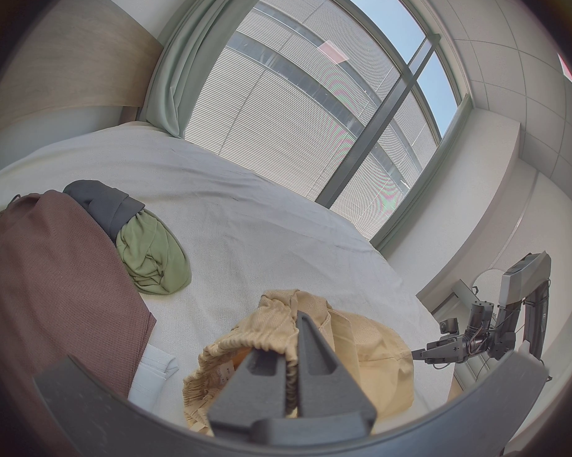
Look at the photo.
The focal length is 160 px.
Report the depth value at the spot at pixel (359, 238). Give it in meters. Roughly 1.217 m from the viewpoint.
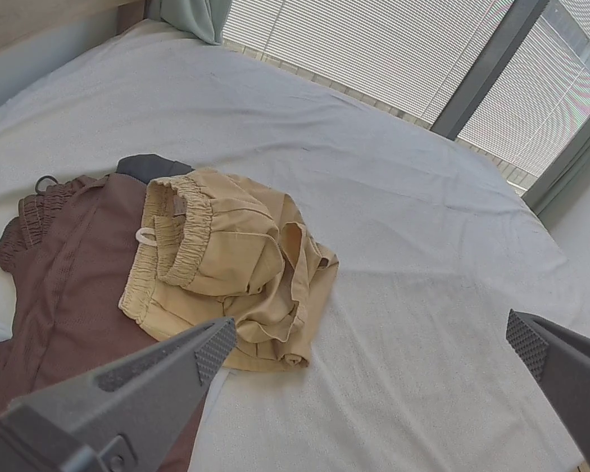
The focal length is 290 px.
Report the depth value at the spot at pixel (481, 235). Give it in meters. Roughly 0.797 m from the viewpoint.
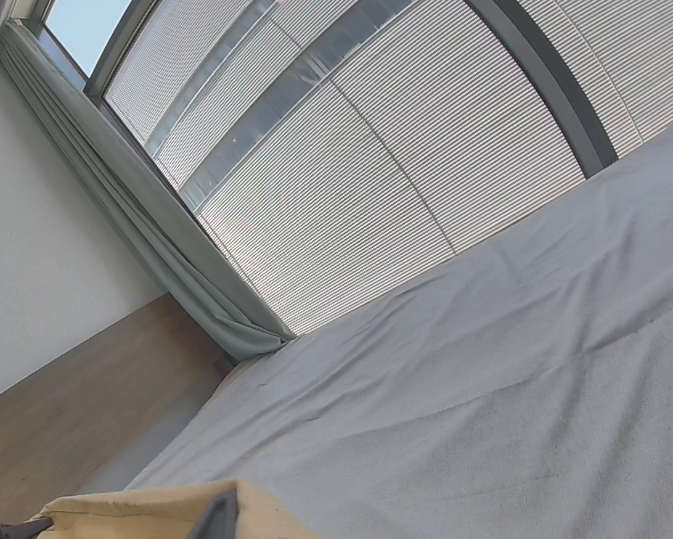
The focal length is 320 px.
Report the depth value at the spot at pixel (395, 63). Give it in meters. Roughly 1.049 m from the viewpoint.
